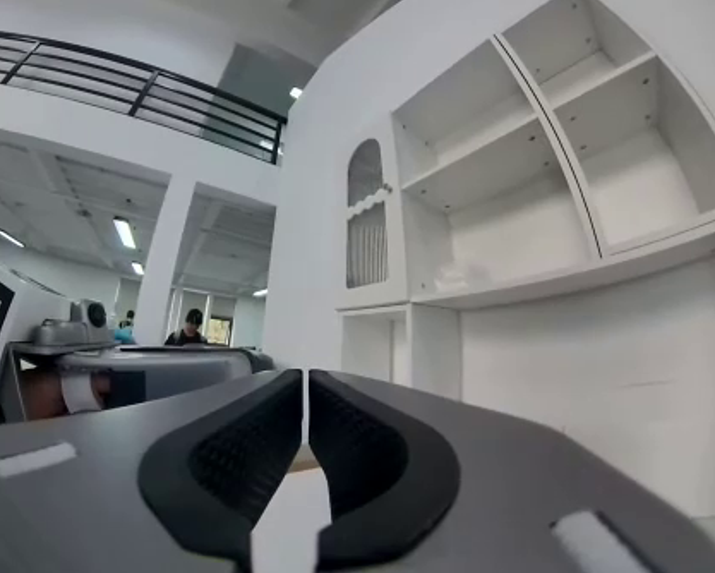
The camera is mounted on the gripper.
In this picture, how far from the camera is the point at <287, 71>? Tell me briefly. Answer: Roughly 2748 millimeters.
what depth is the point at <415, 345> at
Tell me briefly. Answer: Approximately 640 millimeters.
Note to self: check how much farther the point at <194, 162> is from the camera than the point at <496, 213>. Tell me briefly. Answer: 1011 millimeters more distance.
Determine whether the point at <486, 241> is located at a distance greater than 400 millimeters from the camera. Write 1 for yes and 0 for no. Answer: 1
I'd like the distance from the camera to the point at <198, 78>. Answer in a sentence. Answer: I'd say 2079 millimeters.
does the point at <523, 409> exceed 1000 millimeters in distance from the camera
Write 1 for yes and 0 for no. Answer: 0
